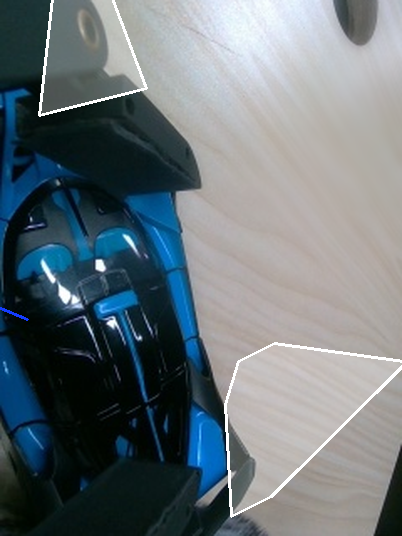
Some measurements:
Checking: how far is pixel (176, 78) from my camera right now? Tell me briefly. Estimated at 0.141m.
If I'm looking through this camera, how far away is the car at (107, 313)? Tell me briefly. 0.087m from the camera.
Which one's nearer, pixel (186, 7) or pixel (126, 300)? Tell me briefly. Pixel (126, 300), it seems.
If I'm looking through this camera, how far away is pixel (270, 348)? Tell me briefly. Pixel (270, 348) sits about 0.183m away.
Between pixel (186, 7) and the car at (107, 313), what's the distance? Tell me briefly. Best guess: 0.122m.
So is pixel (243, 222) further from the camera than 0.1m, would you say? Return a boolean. True
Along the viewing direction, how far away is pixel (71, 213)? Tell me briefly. Looks like 0.087m.
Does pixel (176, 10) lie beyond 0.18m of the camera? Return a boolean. False
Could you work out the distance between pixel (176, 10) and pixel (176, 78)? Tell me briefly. 0.023m or so.
